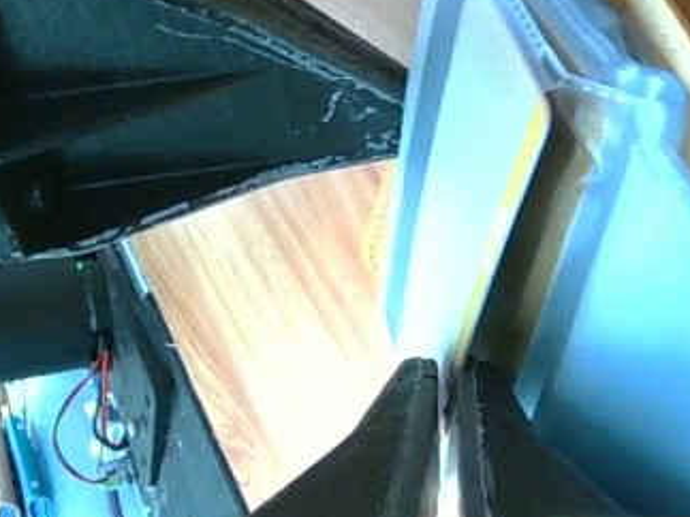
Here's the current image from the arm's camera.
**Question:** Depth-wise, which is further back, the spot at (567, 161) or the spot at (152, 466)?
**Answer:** The spot at (152, 466) is deeper.

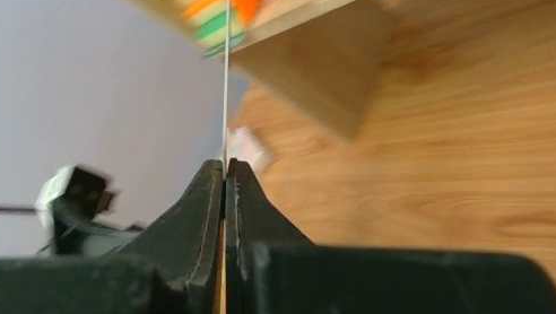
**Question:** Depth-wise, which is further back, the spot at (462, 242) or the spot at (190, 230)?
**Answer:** The spot at (462, 242) is deeper.

